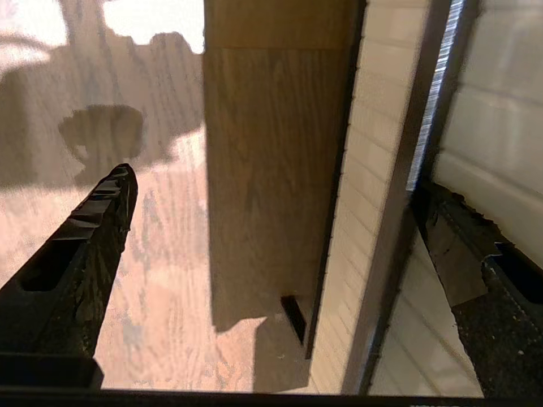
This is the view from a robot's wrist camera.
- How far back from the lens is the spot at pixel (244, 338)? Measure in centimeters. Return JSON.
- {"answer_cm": 55.2}
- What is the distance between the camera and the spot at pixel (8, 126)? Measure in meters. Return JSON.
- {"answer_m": 0.322}
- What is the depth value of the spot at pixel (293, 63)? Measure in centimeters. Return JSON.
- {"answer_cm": 37.5}
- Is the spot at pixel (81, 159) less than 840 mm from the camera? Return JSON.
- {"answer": true}
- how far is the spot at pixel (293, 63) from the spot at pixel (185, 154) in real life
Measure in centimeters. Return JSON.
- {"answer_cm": 14.5}
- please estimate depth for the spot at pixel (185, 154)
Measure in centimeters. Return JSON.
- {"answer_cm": 38.7}
